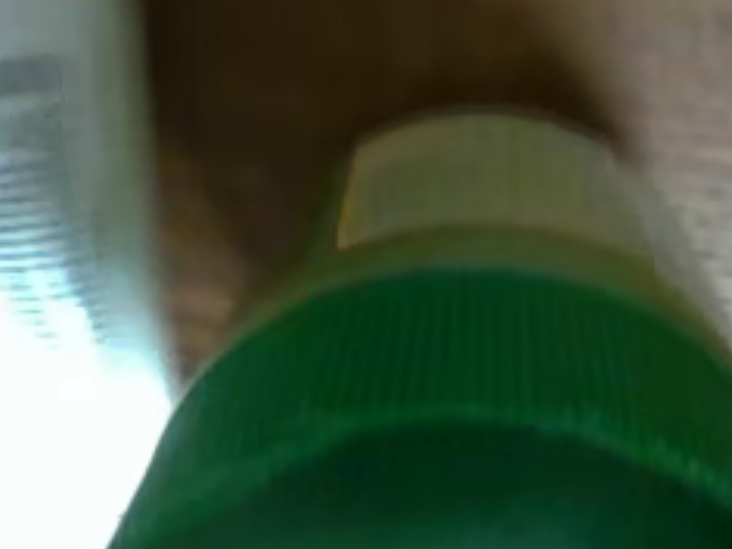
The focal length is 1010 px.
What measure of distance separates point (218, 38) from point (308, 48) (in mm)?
14

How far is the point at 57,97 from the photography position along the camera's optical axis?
12.2cm

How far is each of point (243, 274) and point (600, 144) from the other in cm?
6.3

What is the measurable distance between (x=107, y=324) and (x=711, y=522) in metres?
0.091

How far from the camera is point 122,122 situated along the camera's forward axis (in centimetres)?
13.3

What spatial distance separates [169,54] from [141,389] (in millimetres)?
52

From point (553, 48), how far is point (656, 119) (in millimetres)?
20

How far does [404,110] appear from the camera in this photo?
0.158 meters

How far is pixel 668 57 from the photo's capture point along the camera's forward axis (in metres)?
0.150

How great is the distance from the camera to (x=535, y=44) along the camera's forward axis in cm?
15.2

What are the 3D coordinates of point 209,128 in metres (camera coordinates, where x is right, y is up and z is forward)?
(-0.025, 0.023, 0.163)

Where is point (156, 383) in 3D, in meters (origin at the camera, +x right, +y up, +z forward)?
(-0.030, -0.016, 0.150)

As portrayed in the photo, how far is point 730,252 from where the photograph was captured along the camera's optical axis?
0.529ft

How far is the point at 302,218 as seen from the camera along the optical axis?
16.8cm

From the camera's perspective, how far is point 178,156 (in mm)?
166

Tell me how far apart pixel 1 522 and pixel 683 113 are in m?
0.122

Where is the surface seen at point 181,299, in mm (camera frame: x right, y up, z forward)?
(-31, -4, 177)

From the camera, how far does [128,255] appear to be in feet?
0.456

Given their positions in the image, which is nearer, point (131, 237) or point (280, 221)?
point (131, 237)
